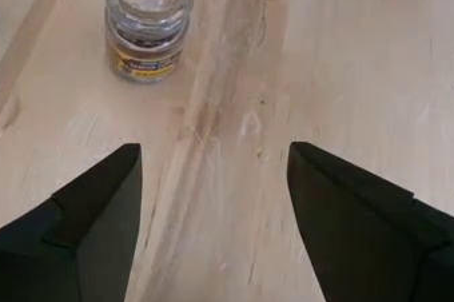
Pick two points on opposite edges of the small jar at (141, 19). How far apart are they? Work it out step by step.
True size: about 3.8 cm
Edge pixels: (106, 19), (188, 19)
Size in the image = 188 - 106 = 82 px
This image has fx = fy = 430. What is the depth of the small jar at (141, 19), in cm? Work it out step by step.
Distance = focal length * true size / size in the image = 430 * 3.8 / 82 = 19.9 cm
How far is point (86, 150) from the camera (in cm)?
21.3
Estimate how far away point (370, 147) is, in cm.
23.0
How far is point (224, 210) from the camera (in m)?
0.207
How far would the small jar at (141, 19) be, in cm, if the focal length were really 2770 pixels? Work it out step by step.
Distance = focal length * true size / size in the image = 2770 * 3.8 / 82 = 128.4 cm
